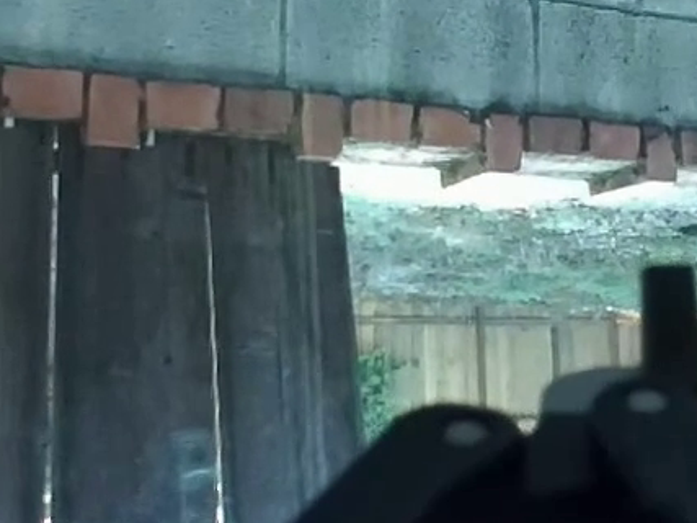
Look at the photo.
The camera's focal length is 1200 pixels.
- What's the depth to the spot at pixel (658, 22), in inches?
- 76.0 in
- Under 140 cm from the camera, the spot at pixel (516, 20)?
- no
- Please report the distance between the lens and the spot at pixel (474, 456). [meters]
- 0.115 m
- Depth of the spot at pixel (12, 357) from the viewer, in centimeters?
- 159.2 cm
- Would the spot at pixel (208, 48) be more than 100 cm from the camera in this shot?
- yes
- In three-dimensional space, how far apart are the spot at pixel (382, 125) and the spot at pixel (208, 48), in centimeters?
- 26.1 cm
